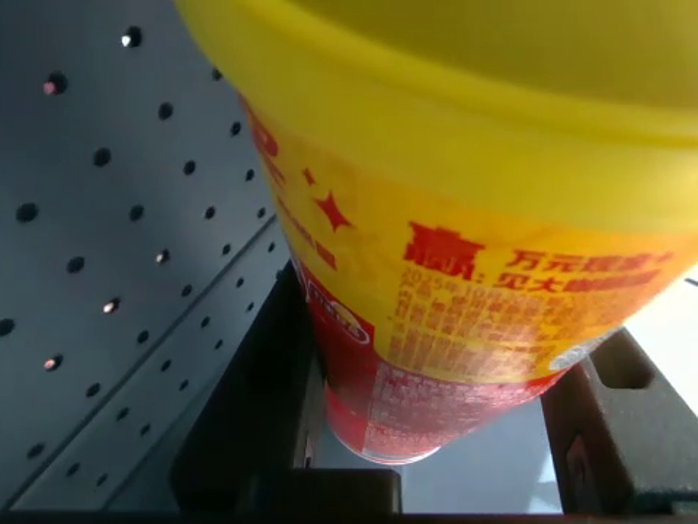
Depth-wise, which is further back, the spot at pixel column 82, row 485 or the spot at pixel column 41, row 409?
[A] the spot at pixel column 41, row 409
[B] the spot at pixel column 82, row 485
[B]
Depth-wise, which is further back, the spot at pixel column 599, row 412 or the spot at pixel column 76, row 249?
[A] the spot at pixel column 76, row 249
[B] the spot at pixel column 599, row 412
[A]
Depth-wise, which is further back, the spot at pixel column 60, row 313 or the spot at pixel column 173, row 219?
[A] the spot at pixel column 173, row 219
[B] the spot at pixel column 60, row 313
[A]
What's the length of the vector from the spot at pixel column 599, row 412 to the spot at pixel column 173, row 219?
[A] 15.6 centimetres
[B] 30.1 centimetres
[A]
How far is the spot at pixel column 25, row 475 from where the picture was taken?
[A] 153.8 centimetres
[B] 17.2 centimetres
[C] 35.7 centimetres
[D] 74.1 centimetres
[B]
